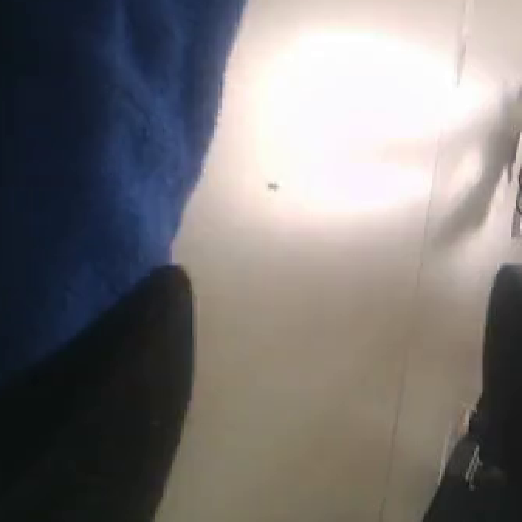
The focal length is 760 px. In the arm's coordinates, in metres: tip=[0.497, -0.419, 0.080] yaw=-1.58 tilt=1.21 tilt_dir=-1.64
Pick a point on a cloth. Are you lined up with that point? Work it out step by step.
Cloth: at (24, 79)
Spot straight below the gripper: (5, 271)
Gap right in the image ≈ 0.015 m
Gap up in the image ≈ 0.032 m
Image right, in the arm's axes = (cos(yaw), sin(yaw)) = (cos(-1.58), sin(-1.58)) = (-0.009, -1.000)
Image up, in the arm's axes = (-sin(yaw), cos(yaw)) = (1.000, -0.009)
Move = gap right × image right + gap up × image up = 0.015 × (-0.009, -1.000) + 0.032 × (1.000, -0.009) = (0.032, -0.015) m
Target = tip + move = (0.497, -0.419) + (0.032, -0.015) = (0.529, -0.434) m
Length of the move = √(0.032² + (-0.015)²) = 0.035 m
Lined up (within 0.02 m)? 0.035 ≥ 0.02, so no
